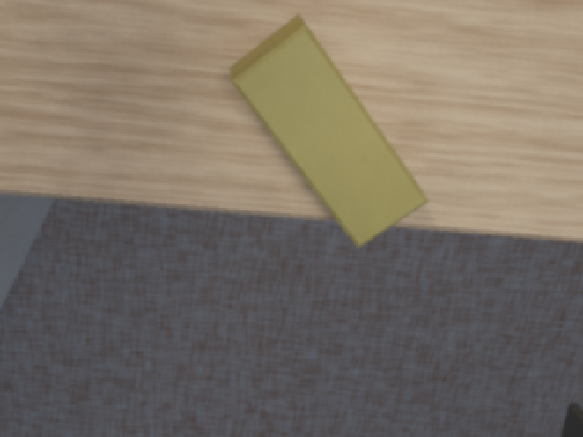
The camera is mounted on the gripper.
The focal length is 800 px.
more distant of the block near column 326, row 133 / pixel column 441, row 235	Pixel column 441, row 235.
distance camera to pixel column 145, row 425	53.5 in.
farther item, pixel column 305, row 240 vs pixel column 458, row 29	Pixel column 305, row 240.
camera depth of pixel column 106, row 180	8.1 in.
farther target (pixel column 383, row 184, pixel column 390, row 369)	Pixel column 390, row 369.
3D distance between the block near column 326, row 133 and pixel column 441, row 235	43.5 in.
